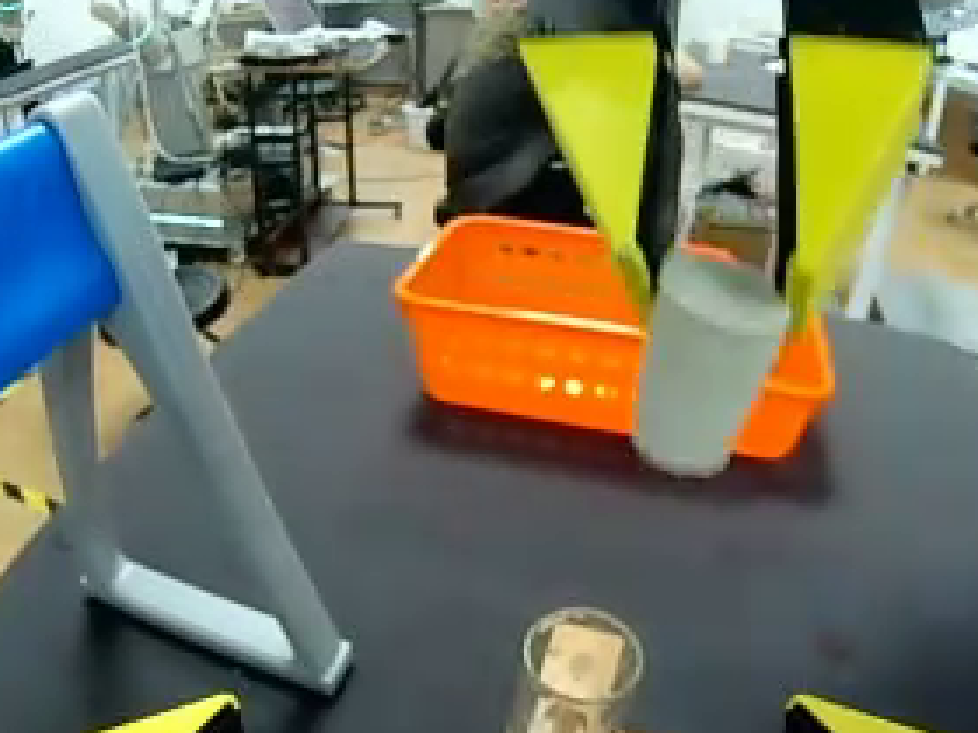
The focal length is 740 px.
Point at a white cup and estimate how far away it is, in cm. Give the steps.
Position in the image: (714, 368)
Edge pixels: (641, 349), (762, 385)
Apparent span = sqrt((762 - 641)^2 + (385 - 349)^2) = 126 px
Physical span: about 1.7 cm
Distance = focal length * physical span / apparent span = 740 * 1.7 / 126 = 10.0 cm
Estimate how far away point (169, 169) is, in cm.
242.2
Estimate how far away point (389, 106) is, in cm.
446.2
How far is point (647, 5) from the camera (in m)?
0.10
